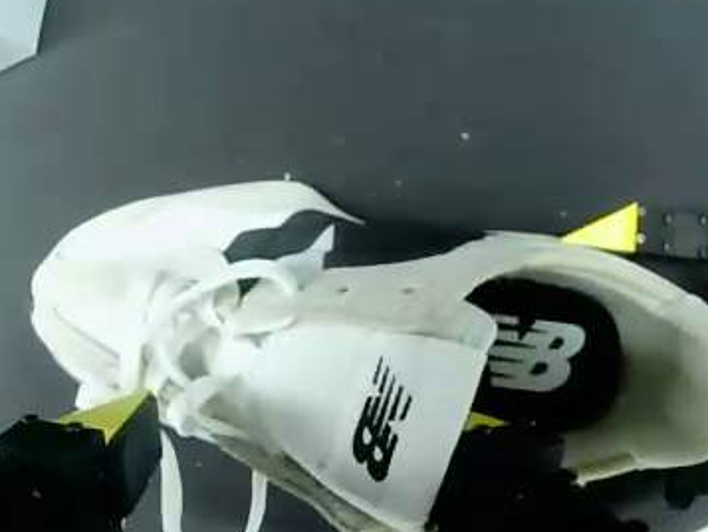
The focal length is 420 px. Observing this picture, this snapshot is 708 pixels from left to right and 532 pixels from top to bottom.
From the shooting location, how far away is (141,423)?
8.9cm

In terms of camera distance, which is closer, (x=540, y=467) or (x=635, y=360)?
(x=540, y=467)

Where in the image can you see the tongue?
(373, 417)

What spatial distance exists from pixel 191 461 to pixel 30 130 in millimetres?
239

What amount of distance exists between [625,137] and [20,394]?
0.415 meters

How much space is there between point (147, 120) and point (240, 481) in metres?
0.210

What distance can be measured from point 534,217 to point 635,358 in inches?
3.27

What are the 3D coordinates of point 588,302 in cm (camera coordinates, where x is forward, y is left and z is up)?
(15.7, -10.0, -1.7)

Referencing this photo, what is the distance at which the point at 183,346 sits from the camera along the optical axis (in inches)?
4.90

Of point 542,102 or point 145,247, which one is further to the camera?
point 542,102

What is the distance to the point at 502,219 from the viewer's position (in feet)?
0.628

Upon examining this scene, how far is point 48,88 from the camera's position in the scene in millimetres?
205

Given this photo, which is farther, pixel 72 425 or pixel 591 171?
pixel 591 171

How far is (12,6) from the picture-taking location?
17.0cm

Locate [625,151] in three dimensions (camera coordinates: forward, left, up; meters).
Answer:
(0.184, -0.148, 0.056)

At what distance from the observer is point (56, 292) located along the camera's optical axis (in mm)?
149

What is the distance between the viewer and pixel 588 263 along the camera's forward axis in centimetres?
11.3

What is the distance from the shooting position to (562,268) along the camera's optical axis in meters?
0.113
